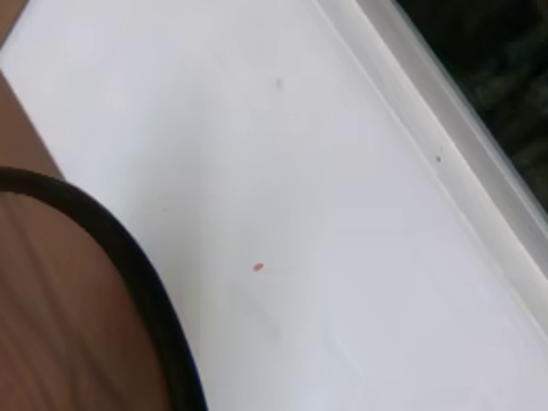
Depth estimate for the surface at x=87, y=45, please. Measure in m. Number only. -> 0.646
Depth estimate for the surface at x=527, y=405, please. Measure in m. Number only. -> 0.500
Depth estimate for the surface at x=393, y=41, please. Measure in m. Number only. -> 0.495
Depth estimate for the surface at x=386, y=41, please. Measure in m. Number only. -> 0.493
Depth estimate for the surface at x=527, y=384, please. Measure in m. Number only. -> 0.496
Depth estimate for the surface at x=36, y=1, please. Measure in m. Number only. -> 0.669
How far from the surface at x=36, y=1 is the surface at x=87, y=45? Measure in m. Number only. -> 0.081
